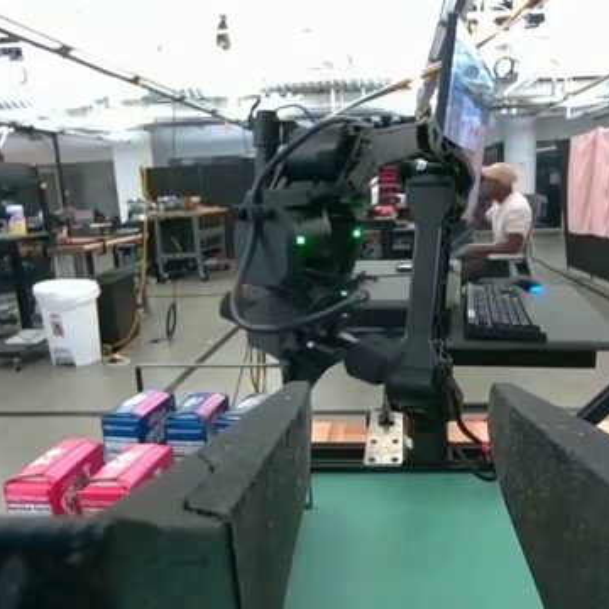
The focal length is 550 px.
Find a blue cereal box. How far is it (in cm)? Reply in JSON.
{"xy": [134, 422], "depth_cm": 52.3}
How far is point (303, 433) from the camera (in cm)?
9.5
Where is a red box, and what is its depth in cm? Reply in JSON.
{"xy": [146, 459], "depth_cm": 43.6}
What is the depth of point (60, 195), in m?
5.001
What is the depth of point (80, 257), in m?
4.655
